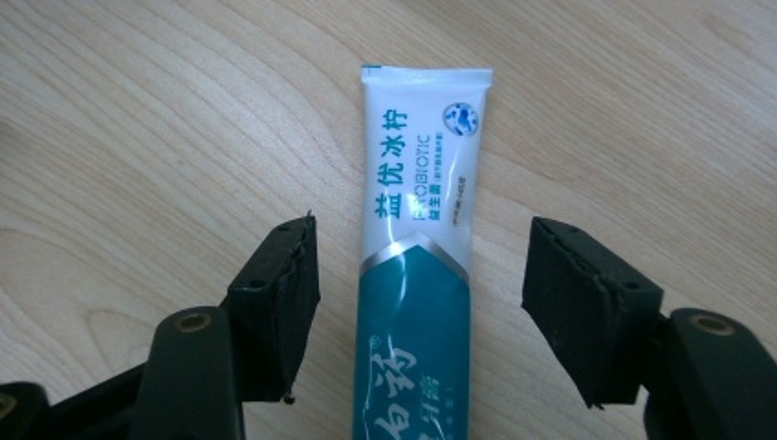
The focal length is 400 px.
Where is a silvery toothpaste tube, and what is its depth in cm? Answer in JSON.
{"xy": [424, 105], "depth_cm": 13.3}
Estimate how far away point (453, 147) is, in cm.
12.9
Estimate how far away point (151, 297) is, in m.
0.135
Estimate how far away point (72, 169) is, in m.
0.142
